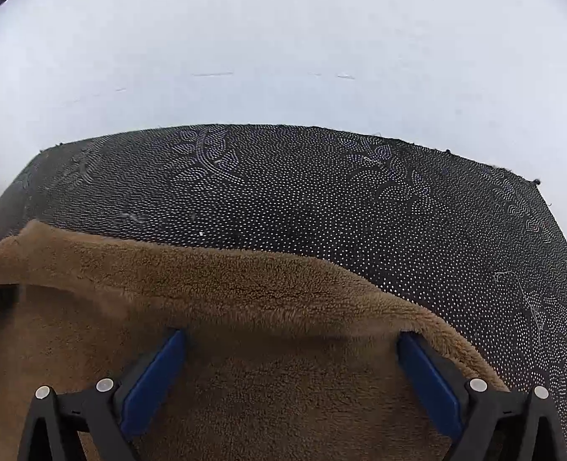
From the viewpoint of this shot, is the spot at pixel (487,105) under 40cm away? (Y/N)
Y

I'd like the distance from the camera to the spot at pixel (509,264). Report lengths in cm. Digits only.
15.1

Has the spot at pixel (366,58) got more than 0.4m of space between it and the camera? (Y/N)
N

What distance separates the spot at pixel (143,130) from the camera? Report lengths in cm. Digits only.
27.1

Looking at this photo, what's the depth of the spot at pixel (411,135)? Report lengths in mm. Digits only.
230

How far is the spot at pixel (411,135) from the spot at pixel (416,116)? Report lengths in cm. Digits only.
2.3

